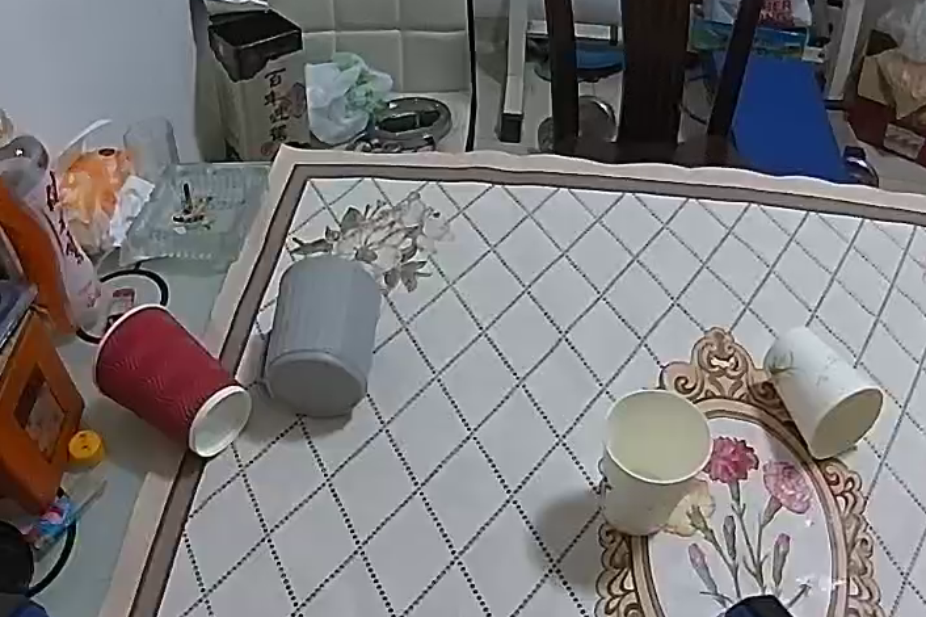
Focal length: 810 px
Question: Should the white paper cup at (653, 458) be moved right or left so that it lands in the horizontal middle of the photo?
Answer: left

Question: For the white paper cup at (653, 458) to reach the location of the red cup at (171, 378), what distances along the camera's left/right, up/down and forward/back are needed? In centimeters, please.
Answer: 34.1 to the left / 5.0 up / 10.5 forward

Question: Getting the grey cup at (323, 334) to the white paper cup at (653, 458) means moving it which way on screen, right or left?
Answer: right

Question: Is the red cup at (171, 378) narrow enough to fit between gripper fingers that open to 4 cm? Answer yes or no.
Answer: no

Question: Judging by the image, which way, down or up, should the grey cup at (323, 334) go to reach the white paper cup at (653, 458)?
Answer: down

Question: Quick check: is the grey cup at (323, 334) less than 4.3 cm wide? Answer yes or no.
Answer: no

